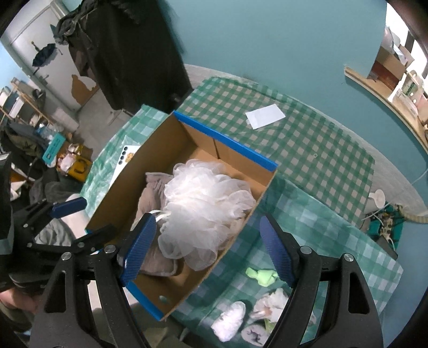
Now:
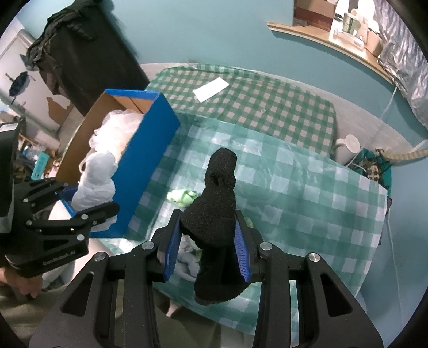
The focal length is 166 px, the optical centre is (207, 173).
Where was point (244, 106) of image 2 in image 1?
[298, 147]
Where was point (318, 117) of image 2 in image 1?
[360, 172]
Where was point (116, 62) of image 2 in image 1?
[160, 56]
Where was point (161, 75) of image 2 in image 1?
[209, 83]
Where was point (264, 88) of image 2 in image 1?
[319, 129]
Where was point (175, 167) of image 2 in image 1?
[257, 241]
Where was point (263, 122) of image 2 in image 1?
[313, 169]
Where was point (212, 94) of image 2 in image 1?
[267, 122]
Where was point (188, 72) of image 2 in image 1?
[241, 88]
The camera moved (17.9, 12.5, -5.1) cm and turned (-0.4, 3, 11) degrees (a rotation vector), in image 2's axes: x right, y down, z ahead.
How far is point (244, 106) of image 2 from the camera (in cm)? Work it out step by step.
Match in image 1: (298, 147)
Lens distortion: too large to triangulate
Depth ≈ 76.7 cm
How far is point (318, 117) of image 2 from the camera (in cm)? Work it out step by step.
Match in image 1: (360, 172)
Lens distortion: too large to triangulate
Depth ≈ 65.2 cm
